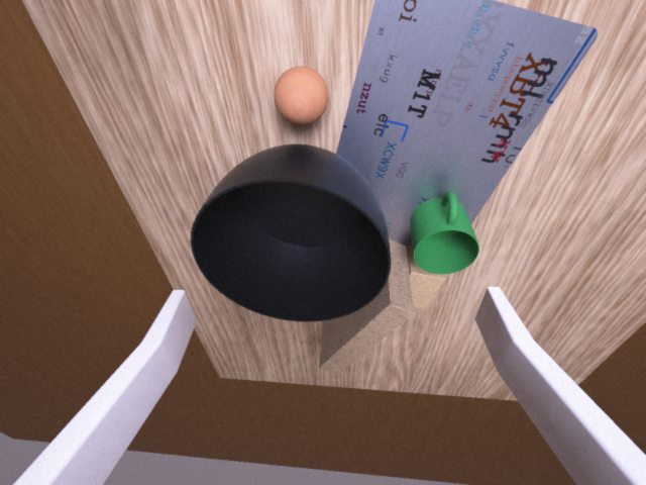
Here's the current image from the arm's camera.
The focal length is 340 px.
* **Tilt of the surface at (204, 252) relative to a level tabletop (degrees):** 88
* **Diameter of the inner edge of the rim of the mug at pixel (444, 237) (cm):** 7.7
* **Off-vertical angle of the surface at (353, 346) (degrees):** 89
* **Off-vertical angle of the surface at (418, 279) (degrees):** 88
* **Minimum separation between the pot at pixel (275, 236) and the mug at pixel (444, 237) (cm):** 3.9
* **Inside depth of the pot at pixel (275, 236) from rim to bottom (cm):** 11.9
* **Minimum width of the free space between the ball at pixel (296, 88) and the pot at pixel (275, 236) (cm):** 2.3
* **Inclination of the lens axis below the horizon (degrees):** 47
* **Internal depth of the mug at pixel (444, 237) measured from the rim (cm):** 6.5
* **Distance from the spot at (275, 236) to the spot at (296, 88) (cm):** 24.8
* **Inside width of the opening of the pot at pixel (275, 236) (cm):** 22.1
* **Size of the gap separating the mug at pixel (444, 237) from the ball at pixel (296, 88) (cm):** 17.7
